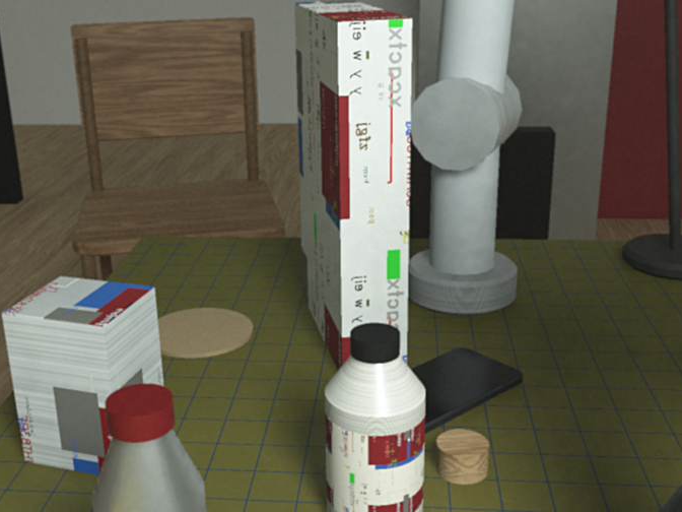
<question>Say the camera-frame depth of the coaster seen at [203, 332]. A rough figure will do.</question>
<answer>82cm</answer>
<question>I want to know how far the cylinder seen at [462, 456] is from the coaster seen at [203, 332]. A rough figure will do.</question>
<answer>31cm</answer>
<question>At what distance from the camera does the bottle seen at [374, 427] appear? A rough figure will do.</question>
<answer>51cm</answer>
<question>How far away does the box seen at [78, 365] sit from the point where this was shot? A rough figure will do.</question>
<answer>58cm</answer>
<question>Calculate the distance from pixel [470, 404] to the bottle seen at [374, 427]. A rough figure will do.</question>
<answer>19cm</answer>
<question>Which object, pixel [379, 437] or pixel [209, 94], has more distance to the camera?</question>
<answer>pixel [209, 94]</answer>
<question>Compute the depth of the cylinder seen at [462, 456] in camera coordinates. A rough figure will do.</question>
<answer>59cm</answer>
